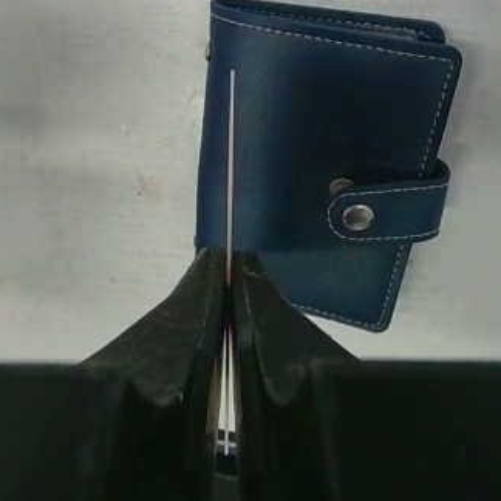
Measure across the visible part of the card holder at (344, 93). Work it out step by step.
Physical size: about 8.1 cm
Edge pixels: (201, 153), (448, 179)
Apparent size = sqrt((448 - 201)^2 + (179 - 153)^2) = 248 px
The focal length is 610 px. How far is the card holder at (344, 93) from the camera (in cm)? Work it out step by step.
Depth = focal length * physical size / apparent size = 610 * 8.1 / 248 = 19.9 cm
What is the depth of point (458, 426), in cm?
3.2
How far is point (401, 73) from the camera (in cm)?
17.6
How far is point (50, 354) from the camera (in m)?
0.298
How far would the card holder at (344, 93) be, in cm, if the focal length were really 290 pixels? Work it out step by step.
Depth = focal length * physical size / apparent size = 290 * 8.1 / 248 = 9.5 cm
